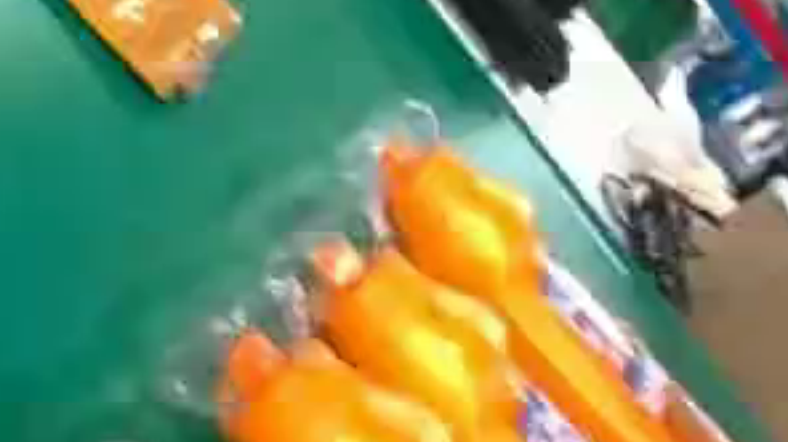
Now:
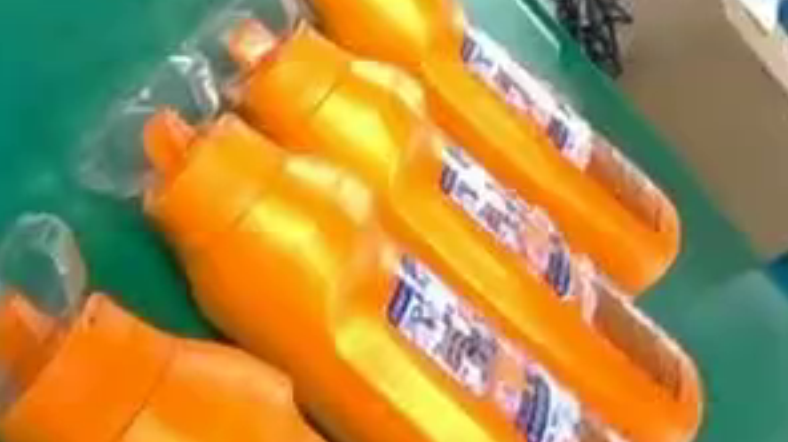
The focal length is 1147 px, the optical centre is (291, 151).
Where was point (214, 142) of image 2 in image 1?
[298, 368]
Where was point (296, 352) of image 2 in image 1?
out of view
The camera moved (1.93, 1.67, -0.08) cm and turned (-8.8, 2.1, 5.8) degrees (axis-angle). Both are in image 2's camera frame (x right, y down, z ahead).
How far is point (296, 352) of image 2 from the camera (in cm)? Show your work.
In image 1: out of view, so can't triangulate
Depth ≈ 38.0 cm
